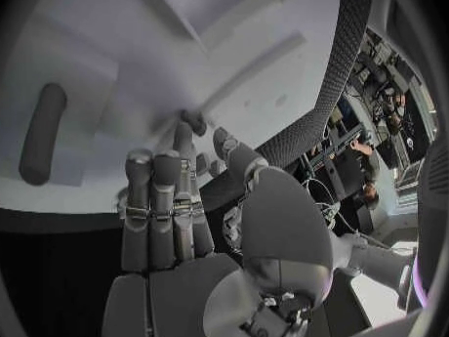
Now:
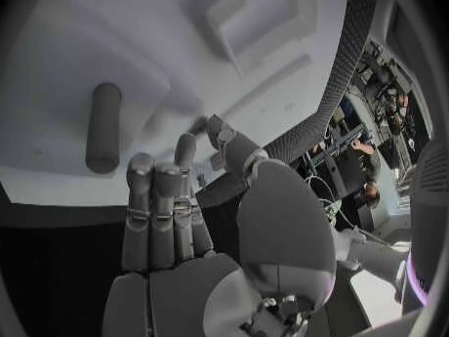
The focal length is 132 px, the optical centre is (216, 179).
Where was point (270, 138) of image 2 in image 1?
[264, 138]
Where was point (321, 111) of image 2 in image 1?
[319, 109]
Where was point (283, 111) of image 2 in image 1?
[274, 106]
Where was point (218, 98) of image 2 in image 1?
[187, 88]
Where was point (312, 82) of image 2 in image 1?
[308, 70]
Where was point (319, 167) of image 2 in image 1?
[317, 169]
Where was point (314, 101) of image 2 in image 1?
[312, 93]
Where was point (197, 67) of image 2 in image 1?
[153, 51]
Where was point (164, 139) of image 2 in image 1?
[131, 141]
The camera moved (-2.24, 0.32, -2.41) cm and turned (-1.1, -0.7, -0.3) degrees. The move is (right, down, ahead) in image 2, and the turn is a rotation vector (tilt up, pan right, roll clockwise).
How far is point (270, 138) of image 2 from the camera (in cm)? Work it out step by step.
Match in image 1: (264, 138)
Lens distortion: too large to triangulate
Depth ≈ 24.8 cm
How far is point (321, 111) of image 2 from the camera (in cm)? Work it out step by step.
Match in image 1: (319, 109)
Lens distortion: too large to triangulate
Depth ≈ 24.1 cm
